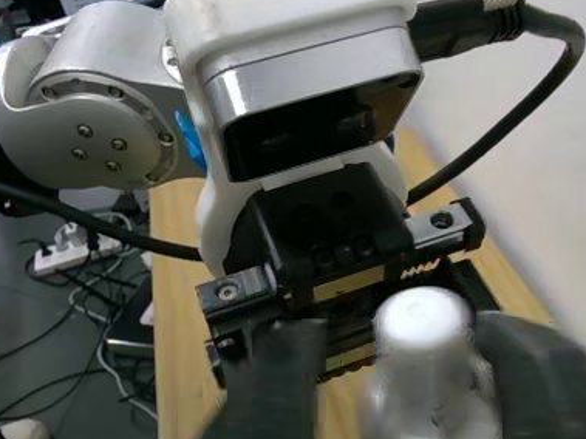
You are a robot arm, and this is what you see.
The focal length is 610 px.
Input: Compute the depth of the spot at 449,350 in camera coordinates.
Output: 89 mm
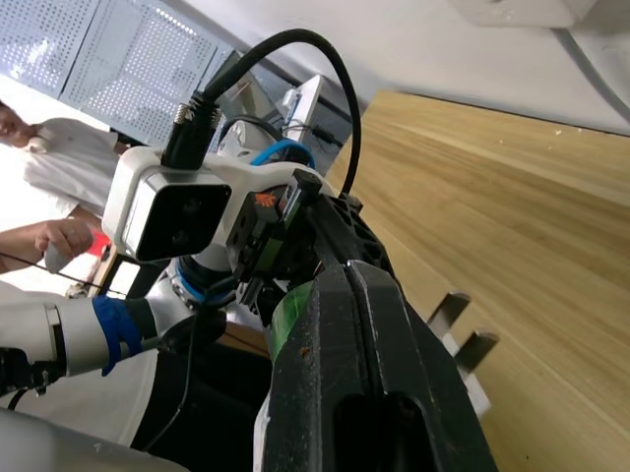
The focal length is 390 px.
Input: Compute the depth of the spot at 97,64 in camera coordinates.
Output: 1238 mm
